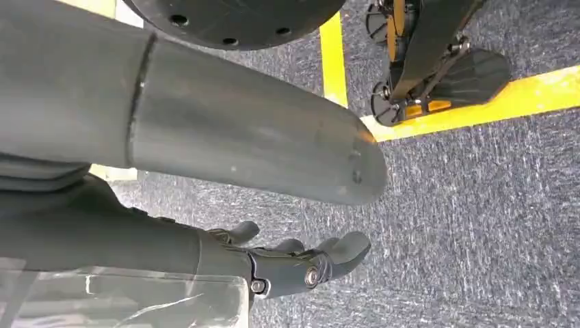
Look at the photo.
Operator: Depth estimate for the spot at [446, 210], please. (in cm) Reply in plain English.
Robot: The depth of the spot at [446, 210] is 54.1 cm.
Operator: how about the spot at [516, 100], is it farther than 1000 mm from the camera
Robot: nope
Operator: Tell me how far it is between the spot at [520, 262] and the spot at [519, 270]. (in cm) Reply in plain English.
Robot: The actual distance between the spot at [520, 262] and the spot at [519, 270] is close to 1.3 cm.
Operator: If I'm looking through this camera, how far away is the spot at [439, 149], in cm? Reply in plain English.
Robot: Looking through the camera, the spot at [439, 149] is about 55.5 cm away.
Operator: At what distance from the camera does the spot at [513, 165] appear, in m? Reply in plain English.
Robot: Seen from the camera, the spot at [513, 165] lies at a depth of 0.482 m.
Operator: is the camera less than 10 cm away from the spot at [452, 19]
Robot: nope
